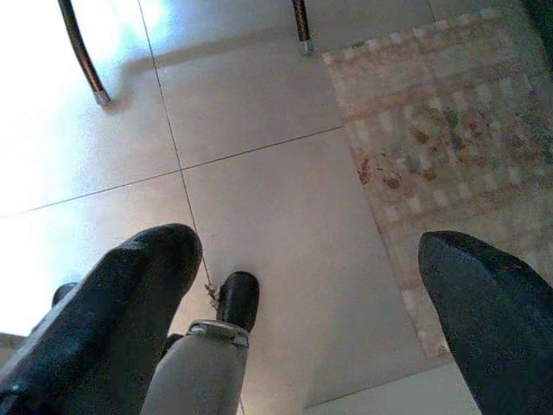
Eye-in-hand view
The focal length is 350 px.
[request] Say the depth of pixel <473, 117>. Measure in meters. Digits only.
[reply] 0.691
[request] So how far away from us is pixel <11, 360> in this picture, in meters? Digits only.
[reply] 0.055
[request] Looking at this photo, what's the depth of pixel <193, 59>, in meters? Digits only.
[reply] 0.682
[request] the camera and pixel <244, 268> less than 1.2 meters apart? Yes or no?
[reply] yes
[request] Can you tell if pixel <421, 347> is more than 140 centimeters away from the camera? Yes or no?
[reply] no
